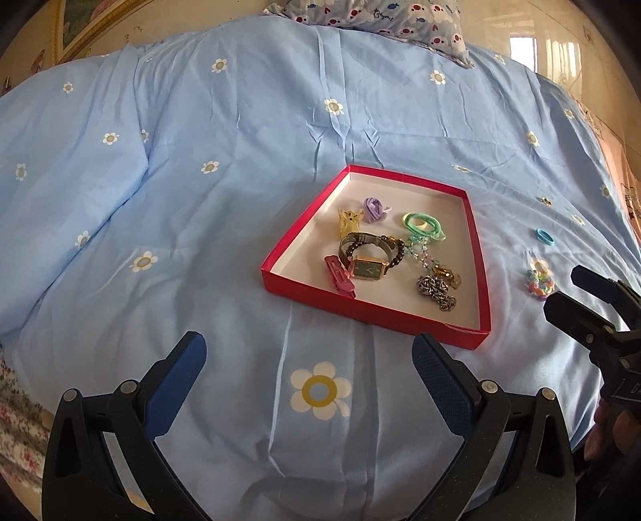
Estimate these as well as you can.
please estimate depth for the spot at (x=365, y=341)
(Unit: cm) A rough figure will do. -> 19 cm
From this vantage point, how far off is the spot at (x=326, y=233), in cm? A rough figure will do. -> 30 cm
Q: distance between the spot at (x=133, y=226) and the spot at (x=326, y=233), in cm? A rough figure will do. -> 39 cm
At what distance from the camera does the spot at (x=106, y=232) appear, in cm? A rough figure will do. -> 40 cm
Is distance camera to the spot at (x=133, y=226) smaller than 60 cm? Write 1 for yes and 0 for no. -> 1
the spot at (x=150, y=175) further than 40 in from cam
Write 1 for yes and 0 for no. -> 0
